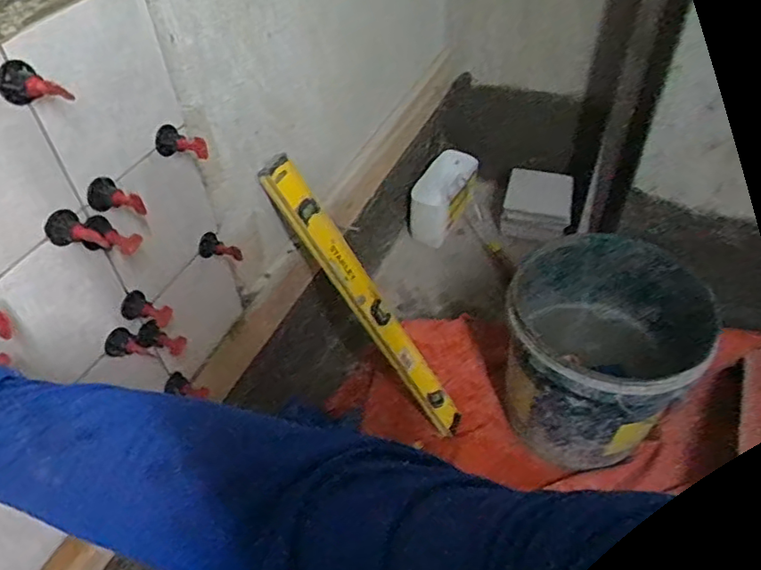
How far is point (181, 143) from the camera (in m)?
0.579
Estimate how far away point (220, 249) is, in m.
0.699
